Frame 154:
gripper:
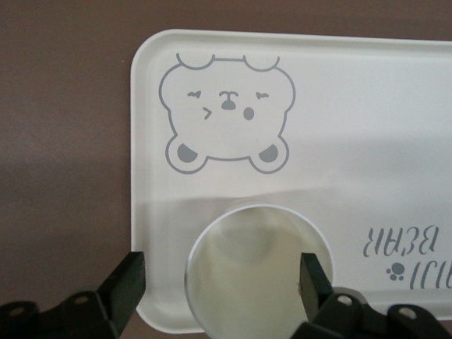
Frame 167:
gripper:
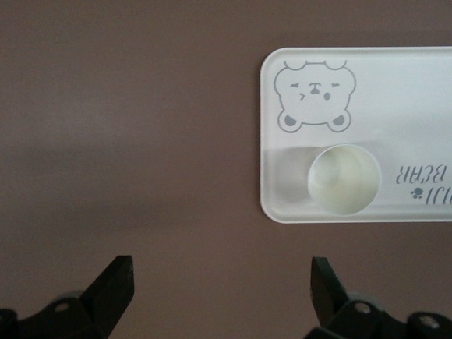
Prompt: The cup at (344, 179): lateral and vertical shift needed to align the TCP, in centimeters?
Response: right 14.5; up 1.4

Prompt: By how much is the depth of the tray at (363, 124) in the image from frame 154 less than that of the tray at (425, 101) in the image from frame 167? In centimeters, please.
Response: 14.2

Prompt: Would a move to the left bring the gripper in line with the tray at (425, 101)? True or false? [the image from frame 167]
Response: False

